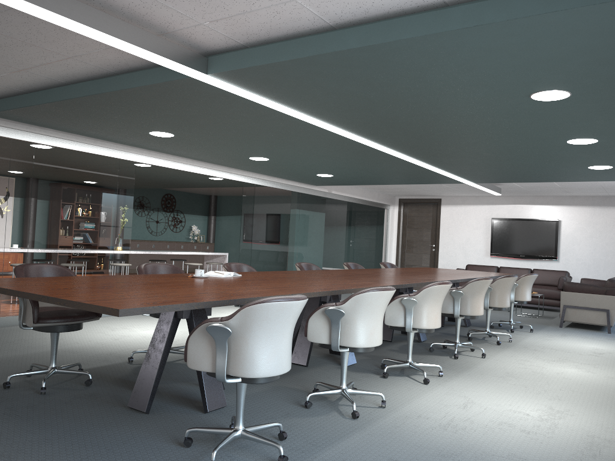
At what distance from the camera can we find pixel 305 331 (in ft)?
10.6

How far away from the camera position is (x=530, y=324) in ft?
25.0

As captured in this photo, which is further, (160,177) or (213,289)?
(160,177)

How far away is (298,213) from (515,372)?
18.3ft

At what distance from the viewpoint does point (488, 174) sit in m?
7.14

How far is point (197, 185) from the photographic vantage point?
35.9 feet

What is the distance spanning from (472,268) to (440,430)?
324 inches

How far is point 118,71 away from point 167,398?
2.37m

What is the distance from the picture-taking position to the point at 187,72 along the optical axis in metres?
3.31

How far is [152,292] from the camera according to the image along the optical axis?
2.70 meters

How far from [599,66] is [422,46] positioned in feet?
3.27

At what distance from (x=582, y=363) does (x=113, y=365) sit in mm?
4186

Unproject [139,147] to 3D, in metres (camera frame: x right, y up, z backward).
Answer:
(-2.05, 1.01, -6.49)

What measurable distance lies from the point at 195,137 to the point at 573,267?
8217 mm

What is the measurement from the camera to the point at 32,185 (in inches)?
217

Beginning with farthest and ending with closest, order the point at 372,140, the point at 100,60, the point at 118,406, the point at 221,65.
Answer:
1. the point at 372,140
2. the point at 100,60
3. the point at 221,65
4. the point at 118,406

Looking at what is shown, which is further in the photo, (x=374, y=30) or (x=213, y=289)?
(x=213, y=289)

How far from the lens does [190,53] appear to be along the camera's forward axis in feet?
10.7

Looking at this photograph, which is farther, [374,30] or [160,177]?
[160,177]

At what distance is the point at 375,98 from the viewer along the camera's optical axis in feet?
12.2

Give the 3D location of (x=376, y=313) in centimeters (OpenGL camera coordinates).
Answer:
(41, -50, -318)

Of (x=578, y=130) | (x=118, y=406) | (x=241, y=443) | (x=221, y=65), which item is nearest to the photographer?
(x=241, y=443)

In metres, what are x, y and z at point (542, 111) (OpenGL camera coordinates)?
(1.69, 0.85, -3.84)
